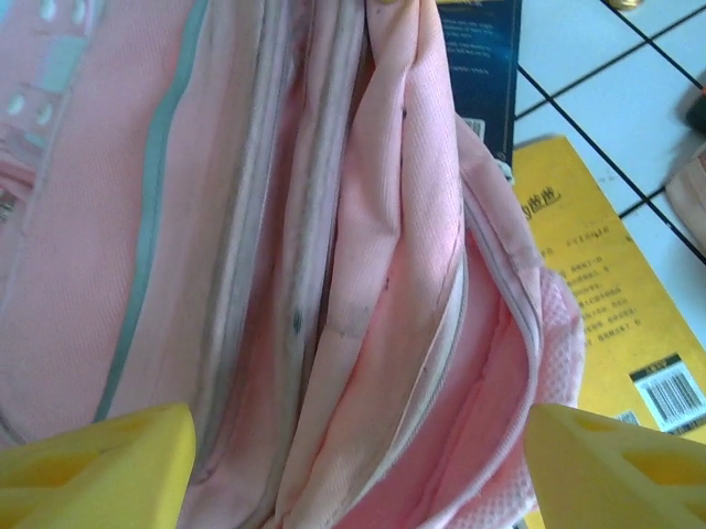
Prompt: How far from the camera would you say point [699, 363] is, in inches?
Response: 9.9 in.

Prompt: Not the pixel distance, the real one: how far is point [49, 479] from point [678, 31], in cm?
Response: 46.3 cm.

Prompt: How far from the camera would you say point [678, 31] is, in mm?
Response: 340 mm.

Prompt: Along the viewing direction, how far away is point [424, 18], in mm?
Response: 117 mm.

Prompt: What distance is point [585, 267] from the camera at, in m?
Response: 0.266 m.

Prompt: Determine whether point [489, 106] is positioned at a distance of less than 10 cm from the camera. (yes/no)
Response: No.

